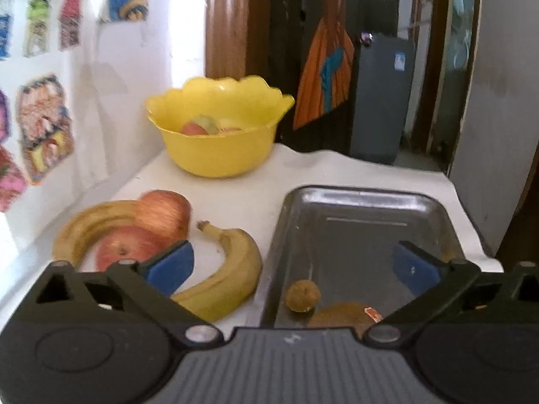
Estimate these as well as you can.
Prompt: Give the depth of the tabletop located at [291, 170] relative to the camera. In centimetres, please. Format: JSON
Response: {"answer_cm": 49}

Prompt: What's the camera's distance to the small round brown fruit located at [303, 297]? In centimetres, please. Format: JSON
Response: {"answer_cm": 24}

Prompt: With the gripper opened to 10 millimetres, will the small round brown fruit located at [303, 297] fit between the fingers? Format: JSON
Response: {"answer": false}

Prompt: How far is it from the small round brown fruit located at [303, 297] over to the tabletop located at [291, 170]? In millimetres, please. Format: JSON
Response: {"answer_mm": 268}

